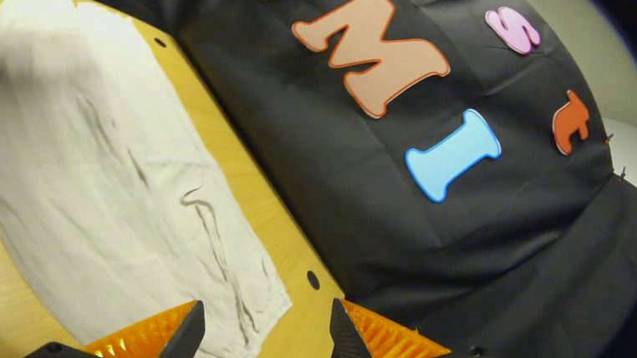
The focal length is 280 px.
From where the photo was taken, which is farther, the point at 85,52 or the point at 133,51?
the point at 133,51

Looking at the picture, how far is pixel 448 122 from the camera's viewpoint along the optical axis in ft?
2.151

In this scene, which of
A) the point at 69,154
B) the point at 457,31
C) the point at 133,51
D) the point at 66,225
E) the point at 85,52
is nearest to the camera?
the point at 66,225

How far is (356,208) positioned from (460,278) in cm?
41.3

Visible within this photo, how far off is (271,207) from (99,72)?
1.744 ft

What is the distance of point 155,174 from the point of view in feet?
1.018

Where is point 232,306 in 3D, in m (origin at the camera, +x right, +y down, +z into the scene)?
(-0.101, 0.183, 0.288)

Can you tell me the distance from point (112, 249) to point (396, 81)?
0.729m

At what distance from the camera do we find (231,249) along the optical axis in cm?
38.3

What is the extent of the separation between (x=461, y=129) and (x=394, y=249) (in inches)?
16.32

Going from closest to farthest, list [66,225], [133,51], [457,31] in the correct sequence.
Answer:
1. [66,225]
2. [133,51]
3. [457,31]

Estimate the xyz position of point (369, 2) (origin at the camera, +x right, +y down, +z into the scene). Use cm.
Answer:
(18.2, -58.4, 61.8)

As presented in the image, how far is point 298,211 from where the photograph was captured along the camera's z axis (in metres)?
0.775

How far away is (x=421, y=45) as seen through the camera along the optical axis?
619 mm

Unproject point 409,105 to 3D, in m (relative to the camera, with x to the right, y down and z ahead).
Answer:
(0.250, -0.222, 0.669)

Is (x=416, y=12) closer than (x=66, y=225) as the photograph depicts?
No

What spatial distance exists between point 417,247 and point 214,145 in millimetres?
613

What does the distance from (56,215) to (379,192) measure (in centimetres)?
67.3

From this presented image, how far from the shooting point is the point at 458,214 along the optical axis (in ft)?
2.207

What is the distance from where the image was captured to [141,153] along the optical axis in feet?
1.005

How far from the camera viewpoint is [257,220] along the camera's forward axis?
1.840ft

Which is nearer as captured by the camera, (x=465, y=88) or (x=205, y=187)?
(x=205, y=187)

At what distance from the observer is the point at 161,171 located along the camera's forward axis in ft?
1.086
